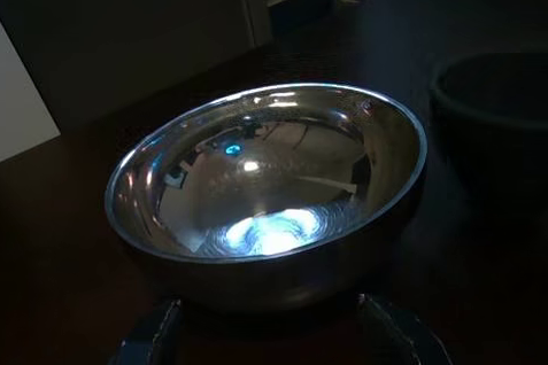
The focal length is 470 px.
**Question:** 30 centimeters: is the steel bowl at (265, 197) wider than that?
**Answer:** No.

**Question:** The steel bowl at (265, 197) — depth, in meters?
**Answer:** 0.290 meters.

